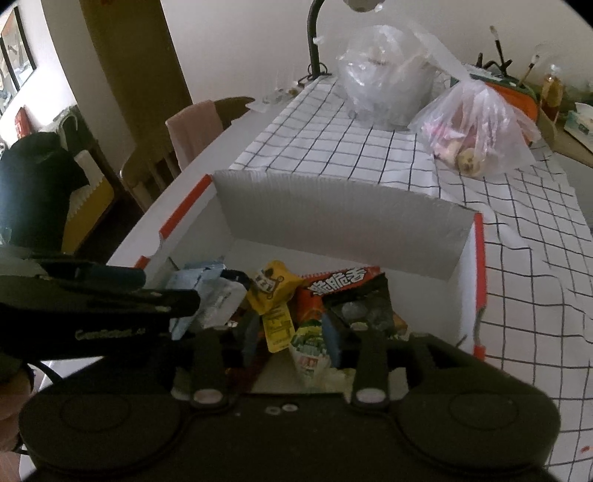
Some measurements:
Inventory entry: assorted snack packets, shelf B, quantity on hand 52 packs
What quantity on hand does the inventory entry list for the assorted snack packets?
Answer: The entry lists 52 packs on hand.
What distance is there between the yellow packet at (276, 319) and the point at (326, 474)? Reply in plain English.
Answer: Going straight from the yellow packet at (276, 319) to the point at (326, 474) covers 8.4in.
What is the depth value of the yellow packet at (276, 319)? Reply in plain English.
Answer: Looking through the camera, the yellow packet at (276, 319) is about 9.7in away.
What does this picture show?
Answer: A gripper is held over an open white box with red edges that contains several colorful packets, on a table partly covered by a checked cloth.
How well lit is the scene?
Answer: The scene is rather dim, with dark shadows on the gripper and the left side.
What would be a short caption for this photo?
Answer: Gripper above a box of packets
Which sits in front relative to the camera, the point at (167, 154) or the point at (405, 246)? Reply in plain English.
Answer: From the camera's viewpoint, the closer of the point at (167, 154) and the point at (405, 246) is the point at (405, 246).
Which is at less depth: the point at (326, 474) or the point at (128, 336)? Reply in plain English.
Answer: From the camera's viewpoint, the closer of the point at (326, 474) and the point at (128, 336) is the point at (326, 474).
